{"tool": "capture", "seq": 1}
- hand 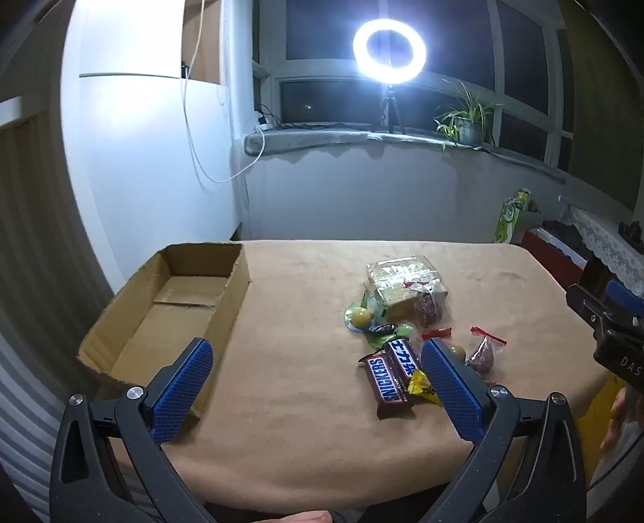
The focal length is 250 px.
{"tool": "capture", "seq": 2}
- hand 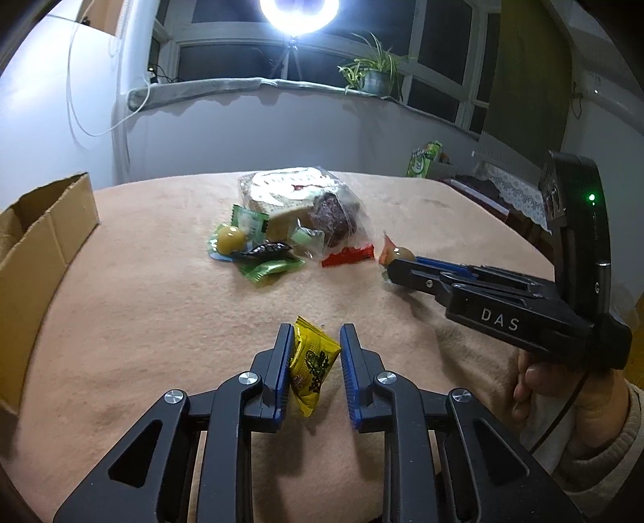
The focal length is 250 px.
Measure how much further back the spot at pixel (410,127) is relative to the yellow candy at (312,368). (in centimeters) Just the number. 75.0
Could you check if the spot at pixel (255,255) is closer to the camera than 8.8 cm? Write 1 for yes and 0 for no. 0
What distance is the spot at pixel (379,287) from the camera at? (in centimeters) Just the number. 18.8
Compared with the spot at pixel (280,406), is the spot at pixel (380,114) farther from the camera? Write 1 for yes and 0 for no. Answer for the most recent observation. 1
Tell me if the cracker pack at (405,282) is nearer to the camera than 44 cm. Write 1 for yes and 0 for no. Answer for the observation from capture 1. 1
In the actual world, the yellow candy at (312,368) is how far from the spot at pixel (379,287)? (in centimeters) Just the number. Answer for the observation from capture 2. 10.6
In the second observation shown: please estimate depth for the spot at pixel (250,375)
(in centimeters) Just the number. 7.7
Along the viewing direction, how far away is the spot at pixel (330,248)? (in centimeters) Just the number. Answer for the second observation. 20.4
